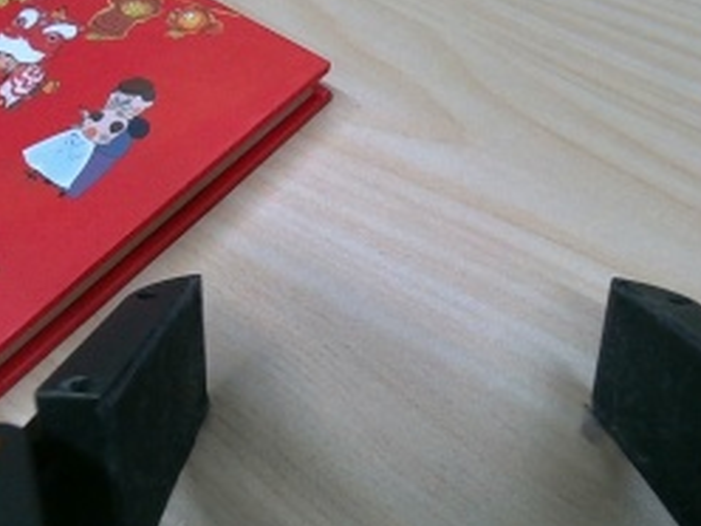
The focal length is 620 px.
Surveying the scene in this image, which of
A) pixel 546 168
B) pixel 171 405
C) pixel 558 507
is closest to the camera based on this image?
pixel 171 405

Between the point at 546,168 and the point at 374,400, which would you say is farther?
the point at 546,168

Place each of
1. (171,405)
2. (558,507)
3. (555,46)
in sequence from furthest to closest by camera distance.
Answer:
(555,46) > (558,507) > (171,405)

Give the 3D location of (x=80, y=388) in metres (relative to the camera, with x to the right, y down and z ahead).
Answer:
(-0.026, 0.012, 0.059)

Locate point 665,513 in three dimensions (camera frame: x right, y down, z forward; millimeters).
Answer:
(49, 39, 96)

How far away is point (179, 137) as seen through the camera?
121mm

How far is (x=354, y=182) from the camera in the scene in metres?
0.129

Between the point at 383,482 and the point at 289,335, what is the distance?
0.030 m

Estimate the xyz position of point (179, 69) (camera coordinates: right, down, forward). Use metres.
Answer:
(-0.037, -0.041, 0.131)

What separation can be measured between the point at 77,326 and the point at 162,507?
0.049m

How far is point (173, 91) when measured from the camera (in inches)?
5.00

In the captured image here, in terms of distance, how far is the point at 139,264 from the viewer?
116 mm

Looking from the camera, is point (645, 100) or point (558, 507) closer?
point (558, 507)

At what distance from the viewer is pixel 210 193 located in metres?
0.124

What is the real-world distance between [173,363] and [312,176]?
6.4 centimetres

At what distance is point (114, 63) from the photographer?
0.131 metres

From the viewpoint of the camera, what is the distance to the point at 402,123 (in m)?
0.138

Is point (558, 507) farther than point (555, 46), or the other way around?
point (555, 46)

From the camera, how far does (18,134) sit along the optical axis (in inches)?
4.72

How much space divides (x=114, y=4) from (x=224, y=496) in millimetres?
112

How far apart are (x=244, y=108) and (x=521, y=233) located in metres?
0.061

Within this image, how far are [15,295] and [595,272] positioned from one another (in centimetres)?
10.5

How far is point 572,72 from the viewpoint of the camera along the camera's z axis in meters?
0.148
